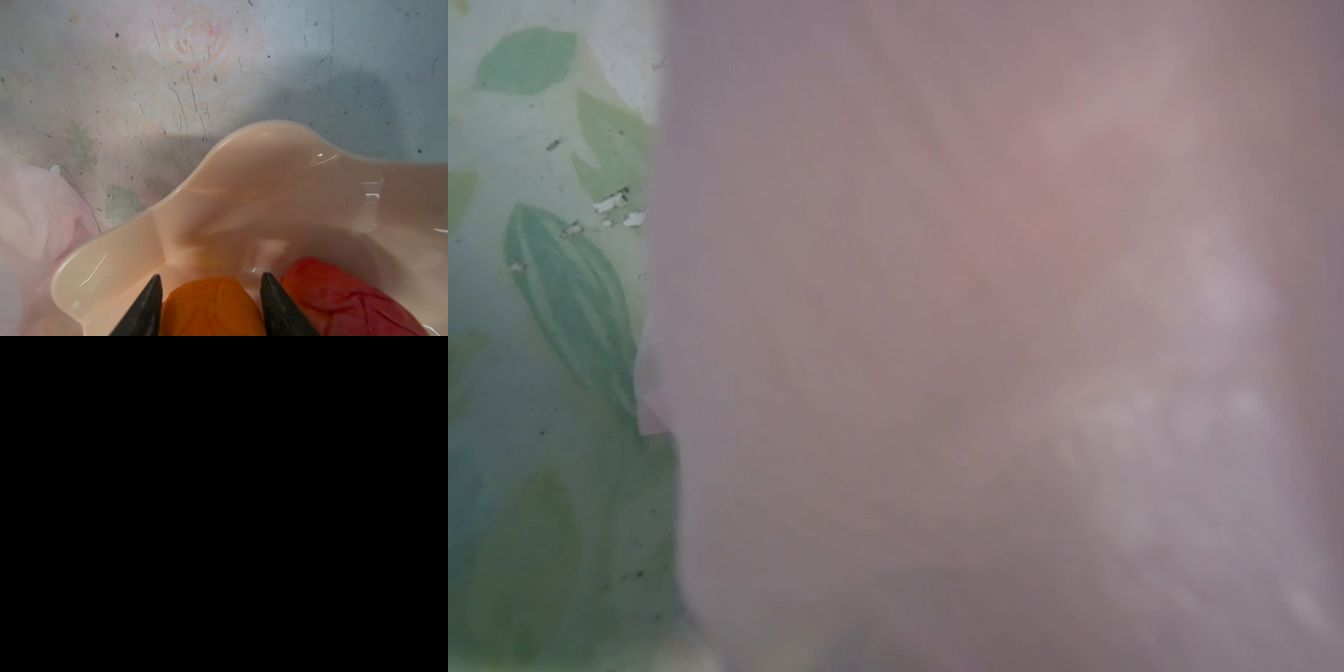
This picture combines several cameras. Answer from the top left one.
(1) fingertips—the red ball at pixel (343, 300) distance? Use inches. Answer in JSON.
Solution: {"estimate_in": 2.5}
